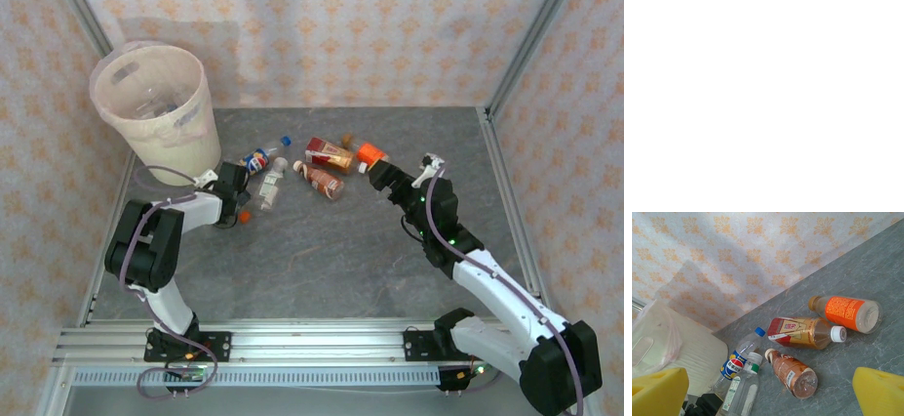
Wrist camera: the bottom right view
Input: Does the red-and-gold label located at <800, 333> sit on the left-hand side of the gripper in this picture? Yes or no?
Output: No.
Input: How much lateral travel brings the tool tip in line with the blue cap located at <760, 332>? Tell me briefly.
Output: Around 2.9 cm left.
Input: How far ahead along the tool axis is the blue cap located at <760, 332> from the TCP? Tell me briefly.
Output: Approximately 34.6 cm.
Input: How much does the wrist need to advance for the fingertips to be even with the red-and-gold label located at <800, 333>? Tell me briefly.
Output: 22.1 cm in the pointing direction.
